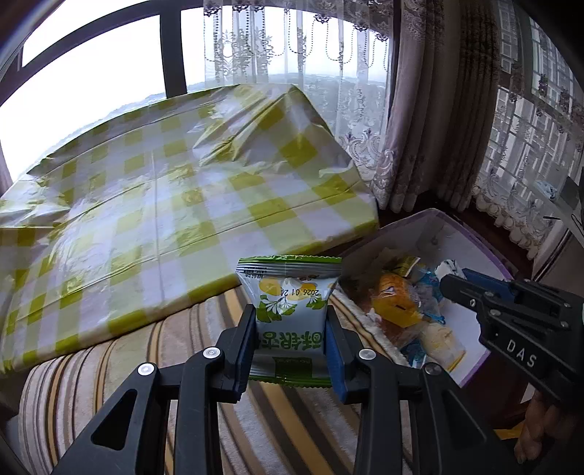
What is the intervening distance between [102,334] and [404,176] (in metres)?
1.286

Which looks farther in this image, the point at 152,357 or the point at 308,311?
the point at 152,357

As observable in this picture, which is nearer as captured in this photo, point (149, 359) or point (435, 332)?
point (149, 359)

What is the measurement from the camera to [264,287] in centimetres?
11.7

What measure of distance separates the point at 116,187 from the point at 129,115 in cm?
27.9

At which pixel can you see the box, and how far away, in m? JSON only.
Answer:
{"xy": [471, 251], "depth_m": 0.351}

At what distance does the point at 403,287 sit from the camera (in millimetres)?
272

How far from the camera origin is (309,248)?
27.9 centimetres

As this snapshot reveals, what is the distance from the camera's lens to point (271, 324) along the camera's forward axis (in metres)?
0.106

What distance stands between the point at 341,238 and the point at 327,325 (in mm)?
207

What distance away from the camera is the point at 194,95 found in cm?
52.2

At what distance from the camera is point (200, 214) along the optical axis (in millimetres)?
325

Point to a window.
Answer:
(91, 73)

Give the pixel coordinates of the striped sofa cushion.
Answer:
[109, 365]

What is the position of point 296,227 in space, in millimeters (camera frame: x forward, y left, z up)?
(303, -11, 34)

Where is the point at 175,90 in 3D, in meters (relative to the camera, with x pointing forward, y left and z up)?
(0.593, 0.414, 0.592)

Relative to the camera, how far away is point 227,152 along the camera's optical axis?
433 millimetres

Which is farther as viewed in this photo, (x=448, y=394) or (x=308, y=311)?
(x=308, y=311)

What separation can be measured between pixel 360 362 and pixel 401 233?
14.44 inches

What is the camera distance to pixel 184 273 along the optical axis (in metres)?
0.247
